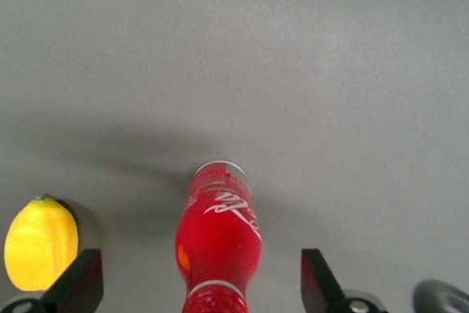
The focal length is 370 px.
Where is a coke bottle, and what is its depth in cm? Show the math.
Location: (218, 240)
Edges: (177, 260), (258, 260)
Apparent span = 258 - 177 = 81 px
Real span ≈ 4.1 cm
Distance from the camera = focal length × real span / apparent span = 370 × 4.1 / 81 = 18.7 cm
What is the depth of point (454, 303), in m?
0.323
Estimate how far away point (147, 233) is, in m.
0.317
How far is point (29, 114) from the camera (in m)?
0.299
